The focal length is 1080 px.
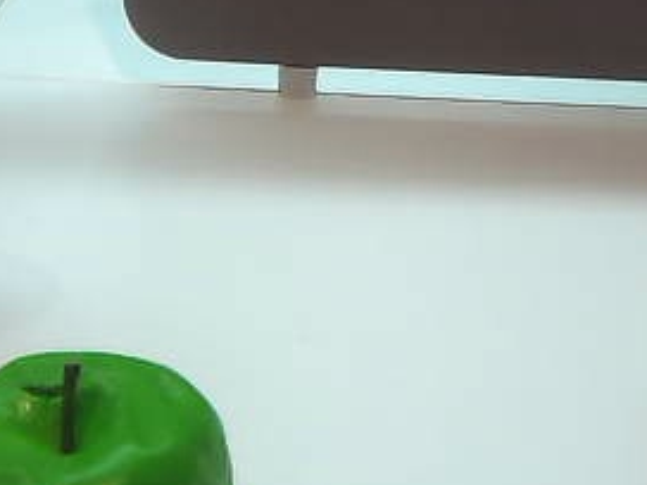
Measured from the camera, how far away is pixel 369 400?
393 millimetres

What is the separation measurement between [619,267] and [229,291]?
181 millimetres

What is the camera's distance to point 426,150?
23.59 inches

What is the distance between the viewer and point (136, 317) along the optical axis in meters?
0.43

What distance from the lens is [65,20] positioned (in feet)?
2.45

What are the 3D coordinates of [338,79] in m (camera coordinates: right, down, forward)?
(0.010, -0.105, 0.690)

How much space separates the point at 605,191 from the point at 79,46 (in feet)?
1.15

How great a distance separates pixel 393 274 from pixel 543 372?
0.09m

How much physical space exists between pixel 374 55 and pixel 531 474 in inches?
13.46

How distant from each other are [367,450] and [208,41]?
337 mm

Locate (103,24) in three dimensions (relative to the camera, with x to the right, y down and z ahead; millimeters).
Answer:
(-149, -149, 744)

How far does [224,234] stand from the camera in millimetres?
499

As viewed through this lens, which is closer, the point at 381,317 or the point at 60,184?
the point at 381,317

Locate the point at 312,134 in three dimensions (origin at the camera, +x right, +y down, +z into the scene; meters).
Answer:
(-0.006, -0.061, 0.609)

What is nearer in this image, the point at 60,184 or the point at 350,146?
the point at 60,184

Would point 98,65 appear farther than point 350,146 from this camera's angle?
Yes

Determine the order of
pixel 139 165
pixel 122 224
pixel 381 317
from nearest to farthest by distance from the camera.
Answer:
pixel 381 317
pixel 122 224
pixel 139 165

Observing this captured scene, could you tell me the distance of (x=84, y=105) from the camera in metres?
0.62

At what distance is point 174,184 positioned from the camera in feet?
1.77

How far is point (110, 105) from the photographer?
2.042 ft

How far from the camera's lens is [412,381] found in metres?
0.41

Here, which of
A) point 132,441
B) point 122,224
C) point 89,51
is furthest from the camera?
point 89,51

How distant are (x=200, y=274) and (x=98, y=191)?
0.09 meters
